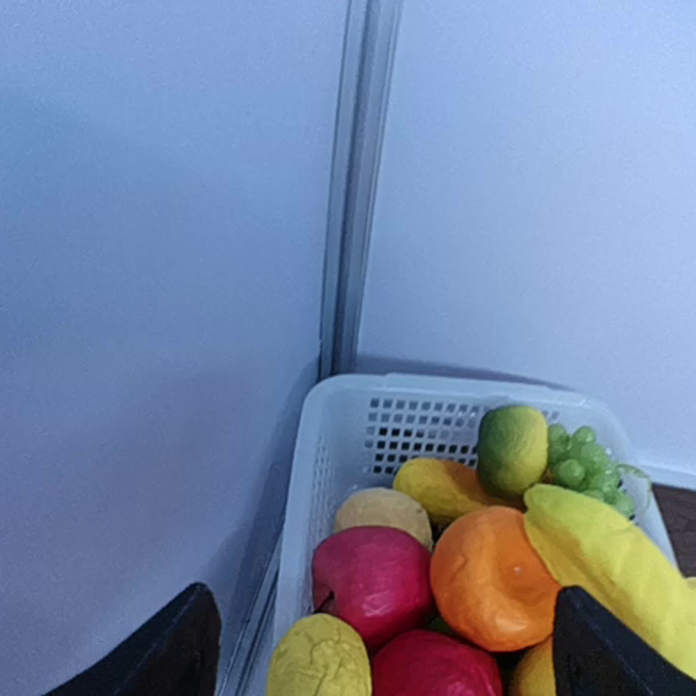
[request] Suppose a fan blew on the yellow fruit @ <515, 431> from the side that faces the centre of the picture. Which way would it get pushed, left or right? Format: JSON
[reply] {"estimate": "right"}
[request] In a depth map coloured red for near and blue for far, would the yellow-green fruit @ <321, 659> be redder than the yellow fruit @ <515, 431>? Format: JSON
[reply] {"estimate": "yes"}
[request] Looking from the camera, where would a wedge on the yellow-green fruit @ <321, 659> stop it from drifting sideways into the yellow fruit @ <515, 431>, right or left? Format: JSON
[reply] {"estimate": "right"}
